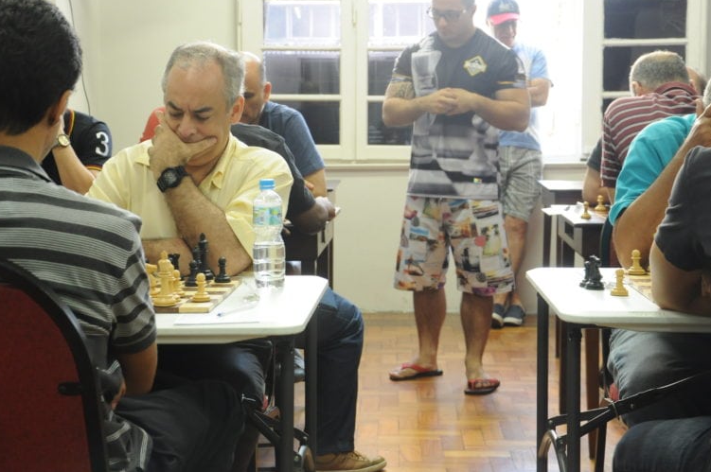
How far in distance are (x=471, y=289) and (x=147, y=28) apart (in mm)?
2841

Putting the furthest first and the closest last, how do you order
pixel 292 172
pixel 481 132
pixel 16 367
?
pixel 481 132 → pixel 292 172 → pixel 16 367

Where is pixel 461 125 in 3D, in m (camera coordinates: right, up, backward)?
(0.45, 0.47, -4.25)

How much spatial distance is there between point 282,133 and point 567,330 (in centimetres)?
219

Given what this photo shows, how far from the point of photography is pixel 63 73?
1.51 meters

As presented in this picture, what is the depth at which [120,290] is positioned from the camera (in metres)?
1.48

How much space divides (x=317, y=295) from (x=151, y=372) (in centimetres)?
70

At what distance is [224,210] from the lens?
2.70m

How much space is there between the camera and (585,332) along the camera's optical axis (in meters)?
3.72

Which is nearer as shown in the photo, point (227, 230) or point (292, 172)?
point (227, 230)

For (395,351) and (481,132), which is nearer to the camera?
(481,132)

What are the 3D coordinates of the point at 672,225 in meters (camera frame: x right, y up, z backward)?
(0.61, 0.02, -1.94)

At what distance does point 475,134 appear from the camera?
425 centimetres

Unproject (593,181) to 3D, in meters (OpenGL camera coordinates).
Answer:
(1.03, 0.24, -4.36)

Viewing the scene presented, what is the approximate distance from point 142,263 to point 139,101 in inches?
185

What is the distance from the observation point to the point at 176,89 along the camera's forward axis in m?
2.69

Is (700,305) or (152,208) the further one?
(152,208)

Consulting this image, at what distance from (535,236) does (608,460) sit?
8.61ft

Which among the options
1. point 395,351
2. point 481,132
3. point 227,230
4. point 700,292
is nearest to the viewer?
point 700,292

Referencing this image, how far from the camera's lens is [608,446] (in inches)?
144

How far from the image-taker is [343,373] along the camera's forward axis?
10.4ft

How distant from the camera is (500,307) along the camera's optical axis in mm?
5846

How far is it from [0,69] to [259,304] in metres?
0.90
